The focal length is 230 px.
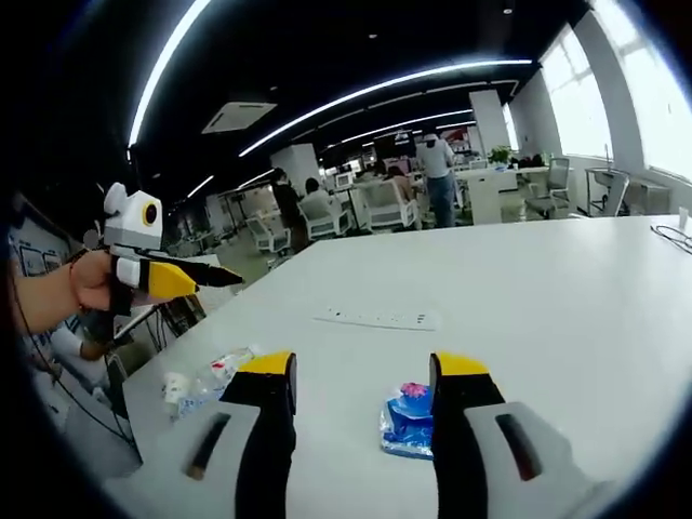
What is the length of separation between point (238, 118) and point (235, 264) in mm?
2888

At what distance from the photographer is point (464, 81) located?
11.894ft

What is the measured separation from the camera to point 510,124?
166.75 inches

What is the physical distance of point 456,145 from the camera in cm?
490.1

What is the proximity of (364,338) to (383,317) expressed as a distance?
0.072 meters

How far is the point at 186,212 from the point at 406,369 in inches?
236.41

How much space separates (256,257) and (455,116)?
575.6 centimetres

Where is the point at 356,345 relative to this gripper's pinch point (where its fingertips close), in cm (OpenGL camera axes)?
(-1.4, -12.5, -28.6)

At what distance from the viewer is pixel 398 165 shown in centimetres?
314.9

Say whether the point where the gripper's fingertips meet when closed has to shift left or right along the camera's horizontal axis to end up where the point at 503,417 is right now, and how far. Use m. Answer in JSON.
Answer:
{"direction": "right", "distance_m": 0.030}

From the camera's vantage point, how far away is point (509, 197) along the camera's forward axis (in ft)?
12.857

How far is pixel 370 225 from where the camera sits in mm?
2767

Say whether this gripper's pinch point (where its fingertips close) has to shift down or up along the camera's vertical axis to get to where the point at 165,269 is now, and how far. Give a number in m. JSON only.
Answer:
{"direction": "up", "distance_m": 0.041}

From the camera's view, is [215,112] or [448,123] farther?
[448,123]

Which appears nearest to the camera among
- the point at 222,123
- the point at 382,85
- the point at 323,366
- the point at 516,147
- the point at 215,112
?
the point at 323,366

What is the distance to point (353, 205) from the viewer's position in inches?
152.27

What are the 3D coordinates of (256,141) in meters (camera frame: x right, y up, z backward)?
(-2.352, 2.577, -4.519)

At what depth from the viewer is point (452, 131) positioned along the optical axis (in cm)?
482.4

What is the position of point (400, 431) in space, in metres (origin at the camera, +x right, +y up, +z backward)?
(0.053, -0.222, -0.213)

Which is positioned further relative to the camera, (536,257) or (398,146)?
(398,146)

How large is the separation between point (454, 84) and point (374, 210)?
157.68 inches

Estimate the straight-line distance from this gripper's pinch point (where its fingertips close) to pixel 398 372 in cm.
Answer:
24.7

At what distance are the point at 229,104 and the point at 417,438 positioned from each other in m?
3.390

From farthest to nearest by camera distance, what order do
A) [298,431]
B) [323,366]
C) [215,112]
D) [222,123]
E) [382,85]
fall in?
[382,85] → [222,123] → [215,112] → [323,366] → [298,431]

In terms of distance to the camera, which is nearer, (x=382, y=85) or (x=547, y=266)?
(x=547, y=266)

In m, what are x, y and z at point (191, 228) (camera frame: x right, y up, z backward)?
(-4.063, 0.560, -4.517)

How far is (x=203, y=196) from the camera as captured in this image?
15.494 feet
